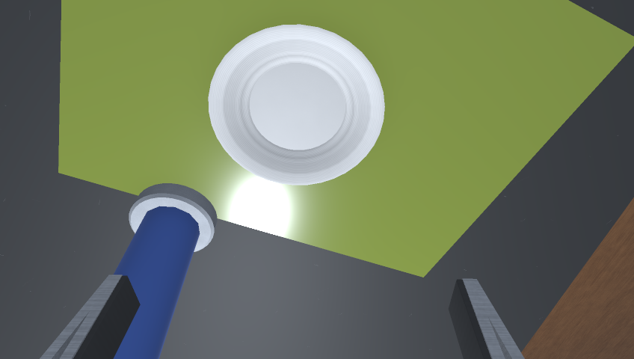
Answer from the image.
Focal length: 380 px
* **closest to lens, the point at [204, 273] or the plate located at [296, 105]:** the plate located at [296, 105]
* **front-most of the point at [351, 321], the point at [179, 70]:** the point at [179, 70]
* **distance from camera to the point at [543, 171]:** 39.1 centimeters
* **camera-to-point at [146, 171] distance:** 38.6 centimeters
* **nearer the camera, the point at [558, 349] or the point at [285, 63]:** the point at [285, 63]
